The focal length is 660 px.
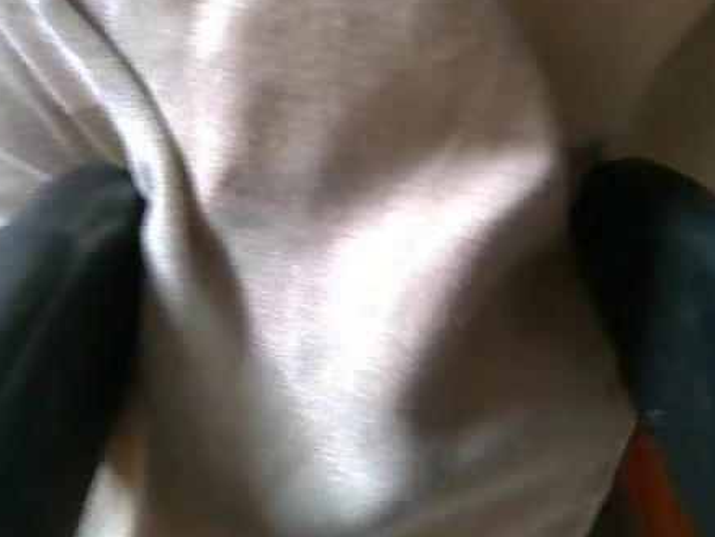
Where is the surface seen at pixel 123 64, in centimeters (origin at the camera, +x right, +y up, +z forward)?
(-2.7, 2.4, 7.5)

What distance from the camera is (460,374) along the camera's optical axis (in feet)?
0.240

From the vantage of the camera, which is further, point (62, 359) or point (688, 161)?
point (688, 161)

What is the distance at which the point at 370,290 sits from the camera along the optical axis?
0.233ft

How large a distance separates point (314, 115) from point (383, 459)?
38mm

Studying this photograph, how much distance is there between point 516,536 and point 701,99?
6.8cm

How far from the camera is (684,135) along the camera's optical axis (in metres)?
0.092

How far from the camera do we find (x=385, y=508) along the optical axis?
0.248 ft

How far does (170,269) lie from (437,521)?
45mm

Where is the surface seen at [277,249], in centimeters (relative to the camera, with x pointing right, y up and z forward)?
(-0.9, 0.2, 7.5)

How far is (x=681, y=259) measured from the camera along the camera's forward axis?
7.0 cm

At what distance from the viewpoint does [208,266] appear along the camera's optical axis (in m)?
0.076

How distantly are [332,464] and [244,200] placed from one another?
0.032 m

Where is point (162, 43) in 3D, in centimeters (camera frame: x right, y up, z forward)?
(-2.1, 2.5, 7.1)

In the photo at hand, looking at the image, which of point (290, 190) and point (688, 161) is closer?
point (290, 190)

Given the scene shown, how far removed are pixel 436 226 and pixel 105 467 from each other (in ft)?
0.164

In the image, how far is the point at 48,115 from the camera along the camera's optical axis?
8.4cm

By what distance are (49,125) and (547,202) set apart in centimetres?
6.3

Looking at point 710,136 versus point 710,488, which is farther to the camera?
point 710,136

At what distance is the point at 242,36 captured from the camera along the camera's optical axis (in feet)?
0.215

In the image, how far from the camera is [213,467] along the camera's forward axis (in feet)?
0.267
